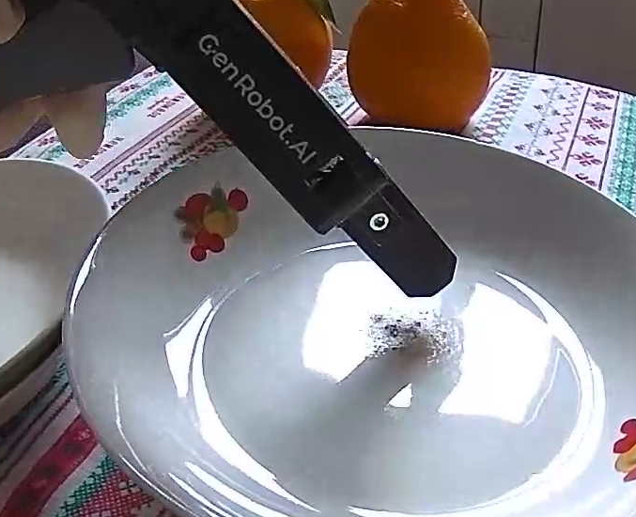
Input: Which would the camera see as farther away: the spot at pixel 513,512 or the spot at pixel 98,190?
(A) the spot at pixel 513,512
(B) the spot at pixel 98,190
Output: B
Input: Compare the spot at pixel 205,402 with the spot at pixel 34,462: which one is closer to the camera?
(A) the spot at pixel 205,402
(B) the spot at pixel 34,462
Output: A
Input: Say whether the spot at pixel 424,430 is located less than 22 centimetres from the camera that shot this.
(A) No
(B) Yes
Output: B
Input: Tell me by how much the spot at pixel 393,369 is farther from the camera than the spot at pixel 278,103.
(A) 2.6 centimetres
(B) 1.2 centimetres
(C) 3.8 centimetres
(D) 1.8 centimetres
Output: C
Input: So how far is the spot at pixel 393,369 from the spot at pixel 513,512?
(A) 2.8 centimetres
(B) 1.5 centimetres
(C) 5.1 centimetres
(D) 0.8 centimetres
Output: C
